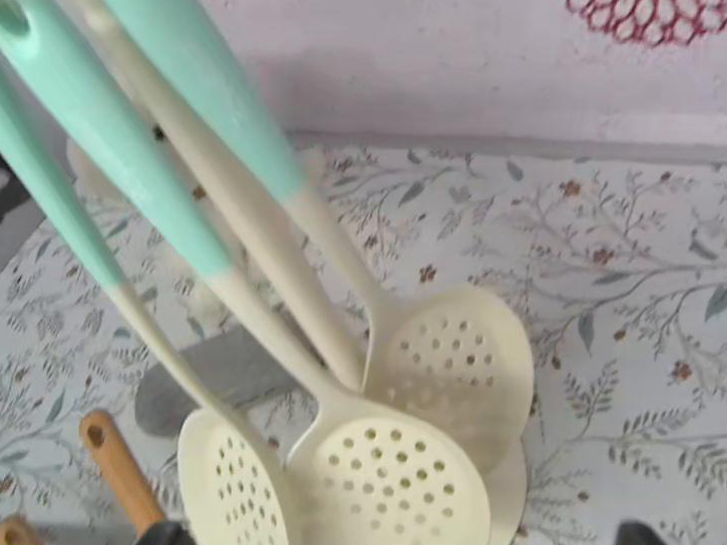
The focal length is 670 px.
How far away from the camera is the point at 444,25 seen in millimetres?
610

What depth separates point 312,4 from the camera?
64.9 centimetres

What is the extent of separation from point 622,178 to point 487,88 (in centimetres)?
15.8

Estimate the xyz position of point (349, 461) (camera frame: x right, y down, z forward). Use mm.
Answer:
(-5, 83, 341)

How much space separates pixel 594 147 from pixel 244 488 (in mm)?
449

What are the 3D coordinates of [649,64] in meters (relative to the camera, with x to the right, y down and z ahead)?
(0.253, -0.172, 0.562)

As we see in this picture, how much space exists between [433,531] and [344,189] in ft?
1.32

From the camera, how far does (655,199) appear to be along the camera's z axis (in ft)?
1.82

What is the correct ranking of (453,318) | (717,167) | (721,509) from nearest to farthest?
(453,318) → (721,509) → (717,167)

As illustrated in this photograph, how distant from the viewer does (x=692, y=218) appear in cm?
53.4

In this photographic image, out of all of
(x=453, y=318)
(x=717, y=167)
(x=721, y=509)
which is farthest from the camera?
(x=717, y=167)

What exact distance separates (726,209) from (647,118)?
12.1 cm

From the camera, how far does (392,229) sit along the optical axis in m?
0.64

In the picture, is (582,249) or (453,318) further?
(582,249)

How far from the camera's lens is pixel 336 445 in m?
0.34

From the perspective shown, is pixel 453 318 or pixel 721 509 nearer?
pixel 453 318

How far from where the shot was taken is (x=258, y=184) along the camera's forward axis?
24.6 cm

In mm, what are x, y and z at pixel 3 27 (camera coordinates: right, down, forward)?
(-91, -59, 169)

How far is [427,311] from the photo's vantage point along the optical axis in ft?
1.15

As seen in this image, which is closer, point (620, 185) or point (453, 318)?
point (453, 318)

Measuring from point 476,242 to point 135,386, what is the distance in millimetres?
329

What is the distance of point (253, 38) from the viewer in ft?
2.33

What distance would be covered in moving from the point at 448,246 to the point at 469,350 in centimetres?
25.5
